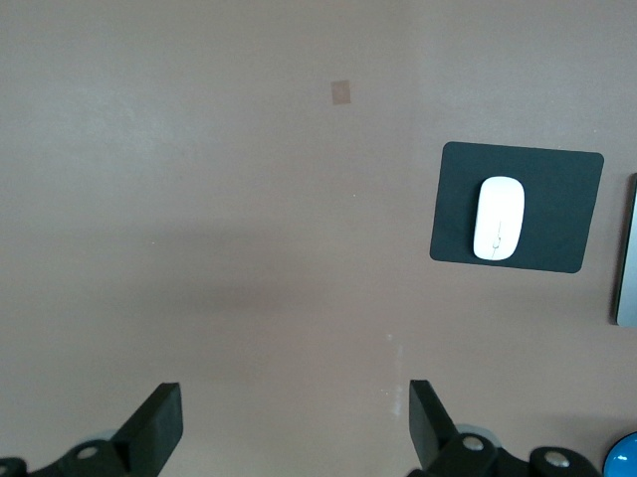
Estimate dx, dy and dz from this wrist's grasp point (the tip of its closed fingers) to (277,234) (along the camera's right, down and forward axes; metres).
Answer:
(-0.053, -0.075, 0.386)

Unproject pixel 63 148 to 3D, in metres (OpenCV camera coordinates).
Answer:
(-0.374, -0.137, 0.554)

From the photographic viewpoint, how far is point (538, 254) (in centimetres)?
52.4

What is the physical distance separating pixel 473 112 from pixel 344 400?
17.80 inches

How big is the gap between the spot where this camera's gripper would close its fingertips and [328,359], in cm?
43.1

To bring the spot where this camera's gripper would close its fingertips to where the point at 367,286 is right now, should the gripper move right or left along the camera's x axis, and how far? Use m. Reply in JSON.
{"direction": "right", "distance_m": 0.076}

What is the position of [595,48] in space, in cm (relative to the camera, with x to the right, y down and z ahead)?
(33.7, -24.0, 47.1)

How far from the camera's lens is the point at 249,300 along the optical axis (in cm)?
57.3

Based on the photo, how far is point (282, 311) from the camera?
572mm

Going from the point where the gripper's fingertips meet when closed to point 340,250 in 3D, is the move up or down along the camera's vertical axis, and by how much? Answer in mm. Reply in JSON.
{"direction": "up", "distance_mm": 51}

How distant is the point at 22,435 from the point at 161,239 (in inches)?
17.40

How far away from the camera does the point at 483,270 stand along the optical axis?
1.756ft

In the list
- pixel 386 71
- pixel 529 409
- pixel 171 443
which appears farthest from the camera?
pixel 529 409

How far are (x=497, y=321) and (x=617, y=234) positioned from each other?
194 mm

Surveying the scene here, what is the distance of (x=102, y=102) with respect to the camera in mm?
536

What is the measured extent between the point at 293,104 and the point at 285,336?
33.2 cm

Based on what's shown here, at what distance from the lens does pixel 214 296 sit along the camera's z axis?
57.6 centimetres

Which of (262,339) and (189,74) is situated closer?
(189,74)

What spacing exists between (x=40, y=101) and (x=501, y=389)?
2.575 feet

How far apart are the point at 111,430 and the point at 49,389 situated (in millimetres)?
125

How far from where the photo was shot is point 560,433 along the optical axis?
0.570 meters

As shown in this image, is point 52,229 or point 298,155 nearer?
point 298,155

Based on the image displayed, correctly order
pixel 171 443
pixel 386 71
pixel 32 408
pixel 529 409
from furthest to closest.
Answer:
pixel 32 408 > pixel 529 409 > pixel 386 71 > pixel 171 443

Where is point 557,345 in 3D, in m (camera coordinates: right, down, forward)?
(0.337, 0.146, 0.545)

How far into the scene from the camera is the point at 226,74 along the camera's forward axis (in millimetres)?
515

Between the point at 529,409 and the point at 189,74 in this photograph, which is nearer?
the point at 189,74

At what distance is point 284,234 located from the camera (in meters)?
0.549
